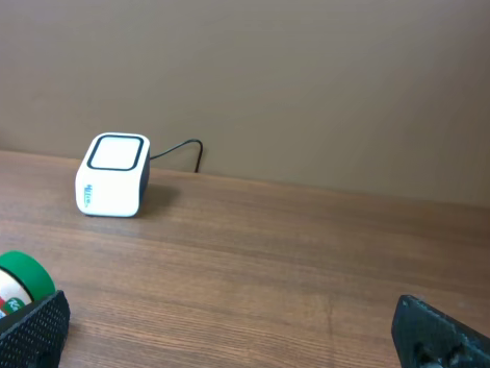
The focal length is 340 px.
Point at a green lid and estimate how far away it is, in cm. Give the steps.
Location: (16, 262)
Edge pixels: (18, 281), (34, 259)
Span in pixels = √((34 − 18)² + (281 − 259)²) = 27 px
Real span ≈ 2.2 cm
Depth = focal length × real span / span in pixels = 340 × 2.2 / 27 = 27.7 cm
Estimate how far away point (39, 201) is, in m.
0.508
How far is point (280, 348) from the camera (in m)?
0.305
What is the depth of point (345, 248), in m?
0.456
